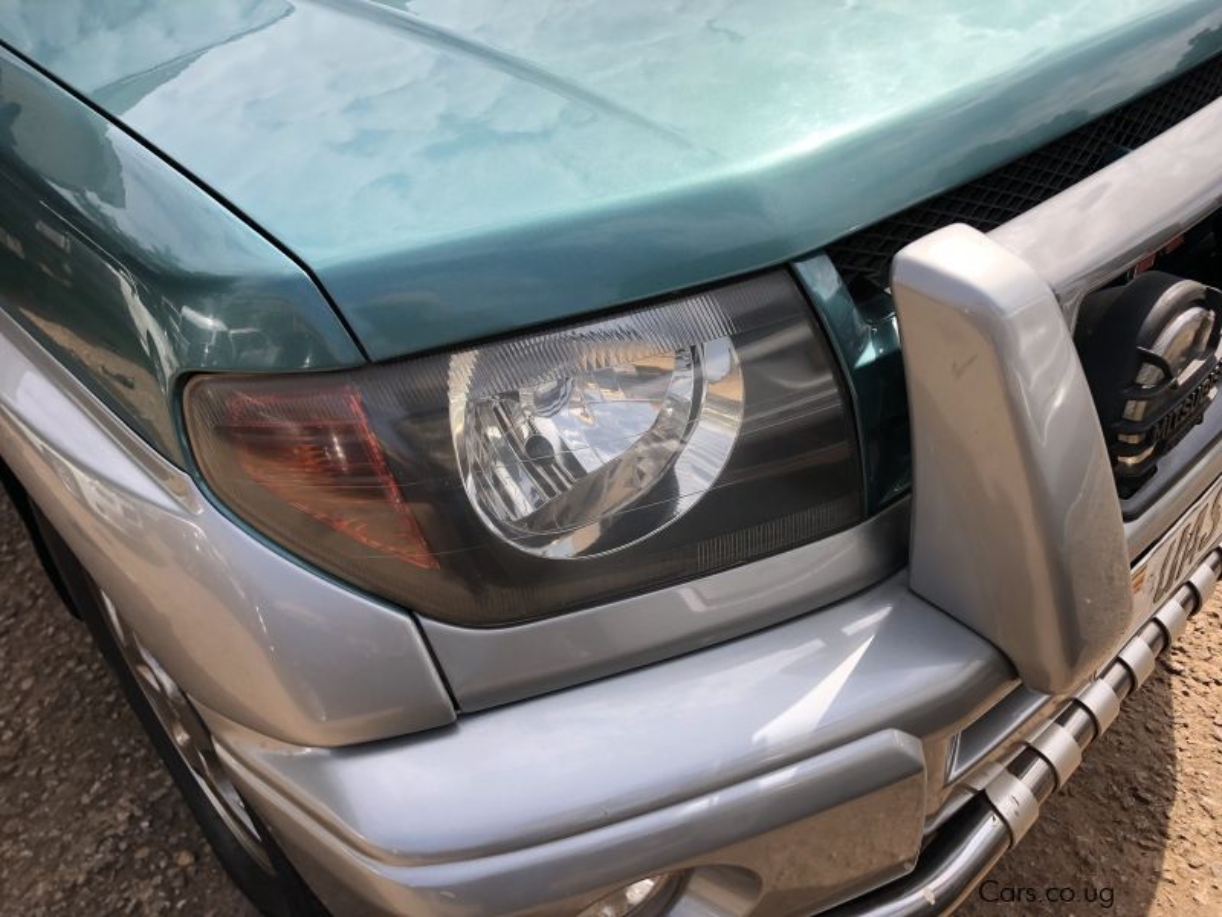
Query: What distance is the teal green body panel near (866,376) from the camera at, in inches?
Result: about 46.9 inches
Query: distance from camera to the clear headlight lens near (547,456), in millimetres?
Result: about 1142 millimetres
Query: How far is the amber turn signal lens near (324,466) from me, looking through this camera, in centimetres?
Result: about 112.1 centimetres
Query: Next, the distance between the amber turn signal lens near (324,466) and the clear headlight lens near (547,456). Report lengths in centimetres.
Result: about 13.0 centimetres
